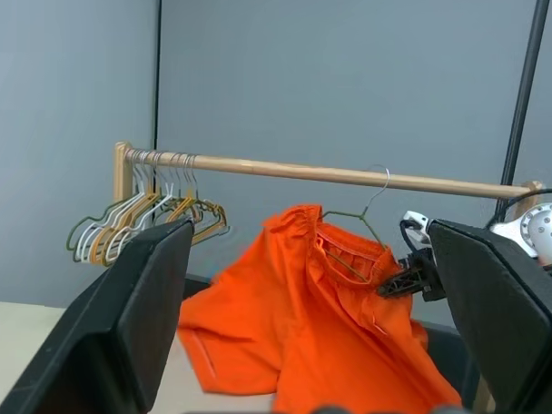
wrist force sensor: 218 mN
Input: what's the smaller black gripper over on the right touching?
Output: An orange garment, near its neckline
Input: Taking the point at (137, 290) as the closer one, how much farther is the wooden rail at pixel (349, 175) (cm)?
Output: 51.3cm
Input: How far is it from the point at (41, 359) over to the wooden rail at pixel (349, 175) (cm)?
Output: 55.1cm
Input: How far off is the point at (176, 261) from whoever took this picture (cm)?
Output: 9.0cm
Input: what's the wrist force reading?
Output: The wrist force sensor reads 218 mN.
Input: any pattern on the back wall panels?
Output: No, plain grey
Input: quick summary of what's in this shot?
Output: An orange garment on a hanger hangs from a wooden rail with a bunch of empty hangers to the left, a robot gripper beside it and two dark jaws in the foreground.
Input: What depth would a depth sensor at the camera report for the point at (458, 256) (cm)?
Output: 9.1cm
